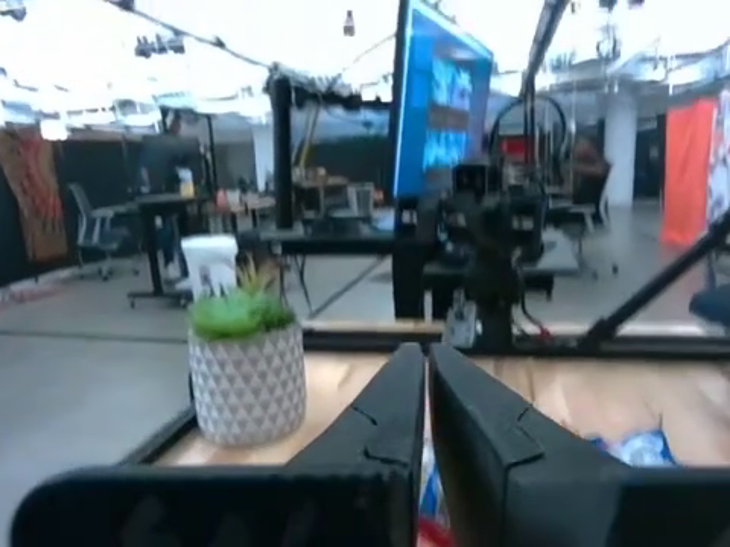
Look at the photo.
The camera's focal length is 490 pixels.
At what distance from the camera does the spot at (251, 149) appear? Tell me briefly.
Answer:
Roughly 16.2 feet from the viewpoint.
At what distance from the camera does the spot at (130, 362) appear? Tell me briefly.
Answer:
Roughly 10.6 feet from the viewpoint.
At what distance from the camera does the spot at (373, 114) appear? Tell me briefly.
Answer:
Roughly 4.5 feet from the viewpoint.
